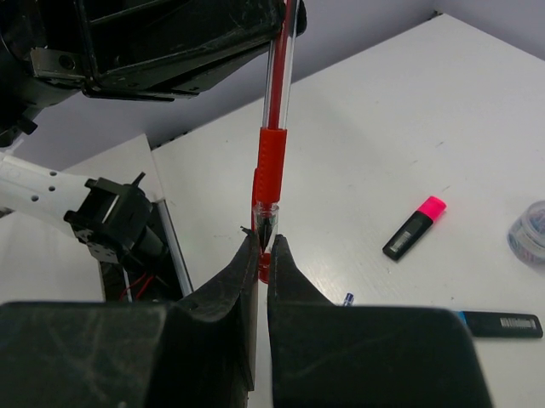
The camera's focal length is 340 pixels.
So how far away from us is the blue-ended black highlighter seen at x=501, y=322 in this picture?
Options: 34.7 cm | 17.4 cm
34.7 cm

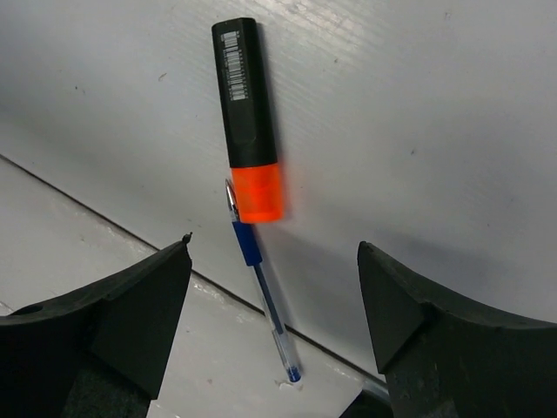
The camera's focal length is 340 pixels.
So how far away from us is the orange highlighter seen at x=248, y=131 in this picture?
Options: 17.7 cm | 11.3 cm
17.7 cm

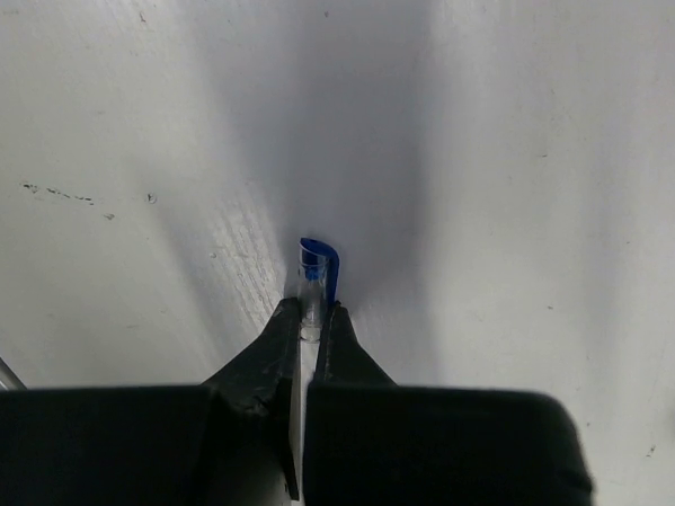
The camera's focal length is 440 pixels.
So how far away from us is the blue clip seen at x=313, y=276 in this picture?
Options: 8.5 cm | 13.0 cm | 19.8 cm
13.0 cm

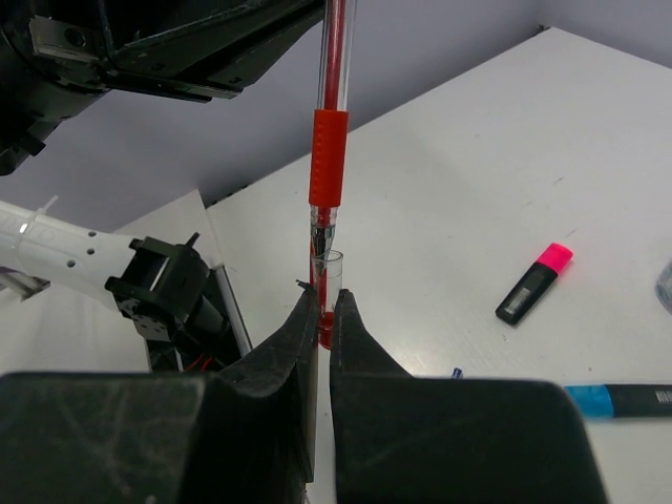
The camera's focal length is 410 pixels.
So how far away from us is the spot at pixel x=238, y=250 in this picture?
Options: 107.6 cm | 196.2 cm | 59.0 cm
59.0 cm

